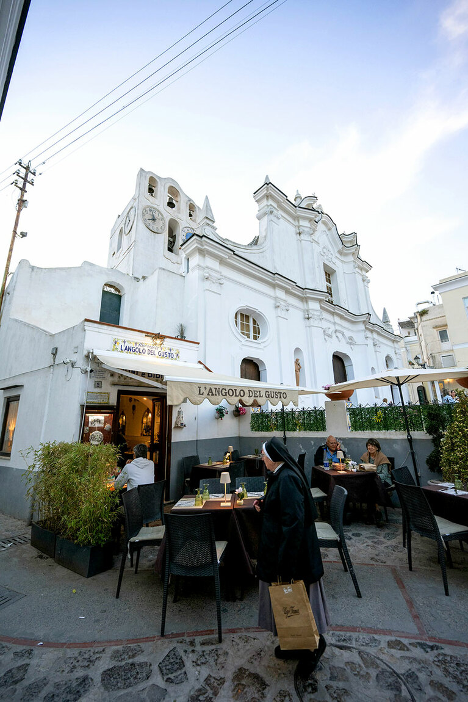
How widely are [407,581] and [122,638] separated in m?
3.07

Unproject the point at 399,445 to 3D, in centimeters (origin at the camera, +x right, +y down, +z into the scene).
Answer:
(364, 209, 646)

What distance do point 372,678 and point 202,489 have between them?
268 cm

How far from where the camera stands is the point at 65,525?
4250 millimetres

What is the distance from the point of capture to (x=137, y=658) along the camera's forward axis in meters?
2.31

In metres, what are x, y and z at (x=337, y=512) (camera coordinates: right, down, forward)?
(1.19, 1.86, 3.39)

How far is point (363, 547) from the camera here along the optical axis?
4.38 metres

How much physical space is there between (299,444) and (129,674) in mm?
6683

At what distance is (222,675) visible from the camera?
2.13m

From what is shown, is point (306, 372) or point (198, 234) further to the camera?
point (306, 372)

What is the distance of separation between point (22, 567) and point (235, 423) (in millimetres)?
6662

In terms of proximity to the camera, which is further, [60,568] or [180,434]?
[180,434]

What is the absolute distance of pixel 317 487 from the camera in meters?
6.34

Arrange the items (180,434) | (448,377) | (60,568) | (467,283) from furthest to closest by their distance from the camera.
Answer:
(467,283) > (180,434) > (448,377) > (60,568)

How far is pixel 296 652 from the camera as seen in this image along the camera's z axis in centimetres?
224

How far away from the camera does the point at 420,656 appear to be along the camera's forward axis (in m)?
2.23

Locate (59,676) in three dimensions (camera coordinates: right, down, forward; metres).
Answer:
(-1.29, 2.41, 2.17)

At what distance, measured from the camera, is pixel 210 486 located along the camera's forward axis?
4543 millimetres

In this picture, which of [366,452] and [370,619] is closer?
[370,619]

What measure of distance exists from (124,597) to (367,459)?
4.72 metres

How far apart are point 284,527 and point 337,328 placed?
54.4 ft

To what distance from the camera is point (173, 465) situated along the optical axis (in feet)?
25.1

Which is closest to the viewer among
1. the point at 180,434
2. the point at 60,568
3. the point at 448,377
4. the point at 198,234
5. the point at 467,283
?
the point at 60,568
